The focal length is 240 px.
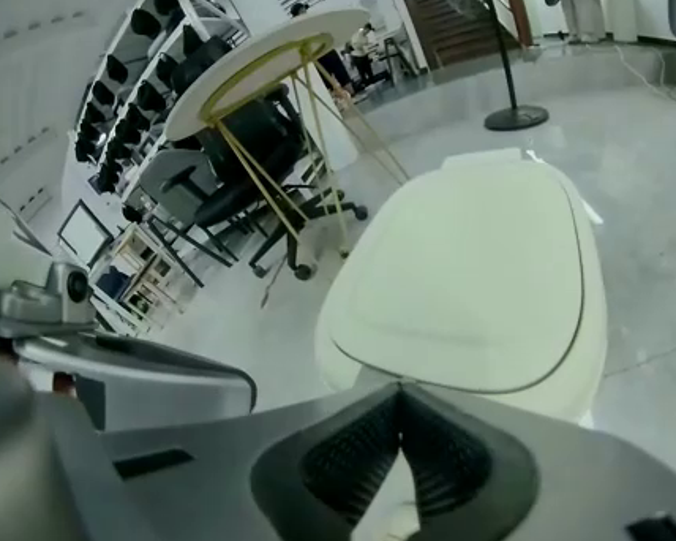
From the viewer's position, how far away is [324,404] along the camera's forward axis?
0.090 m

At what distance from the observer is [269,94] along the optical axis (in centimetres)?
80.7

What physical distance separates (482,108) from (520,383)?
2.012 metres

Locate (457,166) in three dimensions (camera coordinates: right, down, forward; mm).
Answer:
(133, -123, 238)

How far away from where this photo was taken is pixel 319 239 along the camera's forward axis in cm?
121.7

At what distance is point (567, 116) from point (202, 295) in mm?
2653

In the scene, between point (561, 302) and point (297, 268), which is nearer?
point (561, 302)

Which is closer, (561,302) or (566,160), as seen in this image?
(561,302)

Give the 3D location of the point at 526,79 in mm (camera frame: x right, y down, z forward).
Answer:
(1248, -1411, 1066)

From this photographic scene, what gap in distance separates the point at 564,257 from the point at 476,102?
1.922 m

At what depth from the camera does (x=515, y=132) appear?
94.9cm

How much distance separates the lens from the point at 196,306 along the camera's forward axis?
166.2 centimetres

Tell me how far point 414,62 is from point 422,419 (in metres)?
3.770

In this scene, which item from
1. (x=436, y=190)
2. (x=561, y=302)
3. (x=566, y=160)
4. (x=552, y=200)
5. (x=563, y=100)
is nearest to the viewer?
(x=561, y=302)

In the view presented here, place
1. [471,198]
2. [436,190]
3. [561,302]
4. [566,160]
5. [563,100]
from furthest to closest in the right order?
[563,100], [566,160], [436,190], [471,198], [561,302]

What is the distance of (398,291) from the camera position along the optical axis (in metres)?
0.171

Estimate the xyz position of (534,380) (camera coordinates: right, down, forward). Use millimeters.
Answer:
(96, 59, 88)

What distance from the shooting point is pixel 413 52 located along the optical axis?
7.712 feet

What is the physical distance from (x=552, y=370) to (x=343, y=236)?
1.053m

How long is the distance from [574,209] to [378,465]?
218 mm

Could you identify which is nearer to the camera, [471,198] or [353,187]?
[471,198]

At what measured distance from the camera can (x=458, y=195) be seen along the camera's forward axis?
19.9 cm

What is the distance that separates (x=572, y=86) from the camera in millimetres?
920
